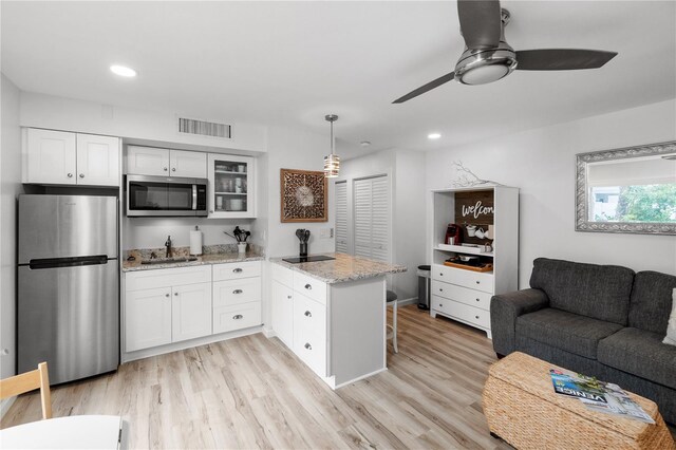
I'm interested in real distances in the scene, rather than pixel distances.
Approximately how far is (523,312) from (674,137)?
6.54 ft

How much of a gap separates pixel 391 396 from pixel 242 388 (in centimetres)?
121

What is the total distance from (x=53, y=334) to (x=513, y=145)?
5.10 metres

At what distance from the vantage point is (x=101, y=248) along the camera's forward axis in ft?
9.02

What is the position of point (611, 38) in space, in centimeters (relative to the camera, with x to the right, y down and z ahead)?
(161, -110, 184)

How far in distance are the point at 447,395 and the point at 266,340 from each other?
1.99 meters

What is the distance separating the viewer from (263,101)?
9.34 feet

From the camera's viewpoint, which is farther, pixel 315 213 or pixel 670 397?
pixel 315 213

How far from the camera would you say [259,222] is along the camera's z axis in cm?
395

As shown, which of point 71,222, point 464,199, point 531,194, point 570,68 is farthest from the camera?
point 464,199

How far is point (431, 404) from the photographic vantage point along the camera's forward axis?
2.35m

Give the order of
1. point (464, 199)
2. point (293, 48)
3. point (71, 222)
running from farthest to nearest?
point (464, 199), point (71, 222), point (293, 48)

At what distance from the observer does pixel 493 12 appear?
1265 millimetres

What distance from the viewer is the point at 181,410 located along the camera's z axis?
2283mm

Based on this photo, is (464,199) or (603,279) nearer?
(603,279)

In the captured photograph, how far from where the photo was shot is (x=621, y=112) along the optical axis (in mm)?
3039

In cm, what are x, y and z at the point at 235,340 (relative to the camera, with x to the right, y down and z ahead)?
(-117, 131, 356)

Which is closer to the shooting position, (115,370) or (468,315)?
(115,370)

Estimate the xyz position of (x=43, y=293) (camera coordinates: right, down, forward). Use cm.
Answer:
(-238, 55, 254)

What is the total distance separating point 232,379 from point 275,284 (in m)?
1.08

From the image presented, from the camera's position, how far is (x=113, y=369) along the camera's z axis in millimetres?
2814

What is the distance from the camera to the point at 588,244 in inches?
128

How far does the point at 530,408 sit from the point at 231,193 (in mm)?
3492
